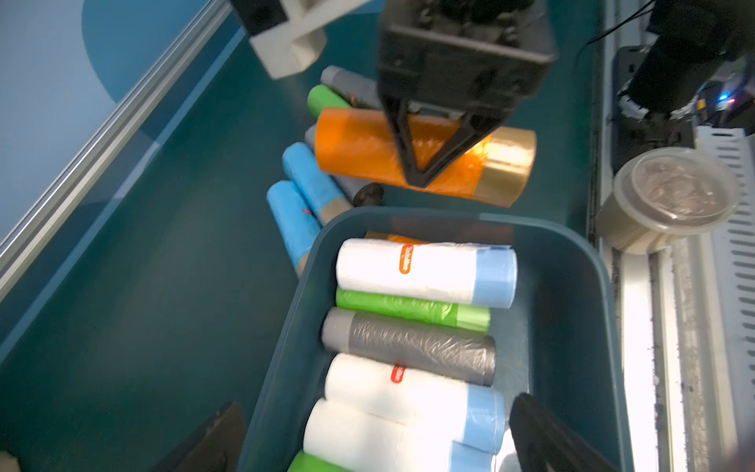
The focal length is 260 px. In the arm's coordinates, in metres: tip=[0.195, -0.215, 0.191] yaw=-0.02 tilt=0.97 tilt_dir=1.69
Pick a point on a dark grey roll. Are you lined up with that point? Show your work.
Dark grey roll: at (446, 351)
Spot straight below the gripper: (406, 401)
Gap right in the picture ≈ 0.036 m
Gap up in the picture ≈ 0.035 m
Picture right, in the arm's axes = (cos(yaw), sin(yaw)) = (cos(-0.02), sin(-0.02)) = (1.000, -0.020)
Picture up, in the arm's axes = (-sin(yaw), cos(yaw)) = (0.020, 1.000)
Move = gap right × picture right + gap up × picture up = 0.036 × (1.000, -0.020) + 0.035 × (0.020, 1.000) = (0.037, 0.034) m
Goal = tip + move = (0.195, -0.215) + (0.037, 0.034) = (0.232, -0.181) m
Length of the move = √(0.037² + 0.034²) = 0.050 m
Lined up (within 0.02 m)? 0.050 ≥ 0.02, so no
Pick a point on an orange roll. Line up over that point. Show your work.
Orange roll: at (355, 144)
Spot straight below the gripper: (406, 401)
Gap right in the picture ≈ -0.016 m
Gap up in the picture ≈ 0.154 m
Picture right, in the arm's axes = (cos(yaw), sin(yaw)) = (cos(-0.02), sin(-0.02)) = (1.000, -0.020)
Picture up, in the arm's axes = (-sin(yaw), cos(yaw)) = (0.020, 1.000)
Move = gap right × picture right + gap up × picture up = -0.016 × (1.000, -0.020) + 0.154 × (0.020, 1.000) = (-0.013, 0.154) m
Goal = tip + move = (0.195, -0.215) + (-0.013, 0.154) = (0.182, -0.061) m
Length of the move = √((-0.013)² + 0.154²) = 0.155 m
Lined up before moving (within 0.02 m)? 0.155 ≥ 0.02, so no
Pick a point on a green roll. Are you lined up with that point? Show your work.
Green roll: at (454, 315)
Spot straight below the gripper: (406, 401)
Gap right in the picture ≈ 0.048 m
Gap up in the picture ≈ 0.063 m
Picture right, in the arm's axes = (cos(yaw), sin(yaw)) = (cos(-0.02), sin(-0.02)) = (1.000, -0.020)
Picture up, in the arm's axes = (-sin(yaw), cos(yaw)) = (0.020, 1.000)
Move = gap right × picture right + gap up × picture up = 0.048 × (1.000, -0.020) + 0.063 × (0.020, 1.000) = (0.049, 0.062) m
Goal = tip + move = (0.195, -0.215) + (0.049, 0.062) = (0.244, -0.153) m
Length of the move = √(0.049² + 0.062²) = 0.079 m
Lined up (within 0.02 m)? 0.079 ≥ 0.02, so no
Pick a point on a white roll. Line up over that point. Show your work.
White roll: at (355, 439)
Spot straight below the gripper: (406, 401)
Gap right in the picture ≈ -0.043 m
Gap up in the picture ≈ -0.025 m
Picture right, in the arm's axes = (cos(yaw), sin(yaw)) = (cos(-0.02), sin(-0.02)) = (1.000, -0.020)
Picture up, in the arm's axes = (-sin(yaw), cos(yaw)) = (0.020, 1.000)
Move = gap right × picture right + gap up × picture up = -0.043 × (1.000, -0.020) + (-0.025) × (0.020, 1.000) = (-0.043, -0.024) m
Goal = tip + move = (0.195, -0.215) + (-0.043, -0.024) = (0.152, -0.239) m
Length of the move = √((-0.043)² + (-0.024)²) = 0.049 m
Lined up before moving (within 0.02 m)? 0.049 ≥ 0.02, so no
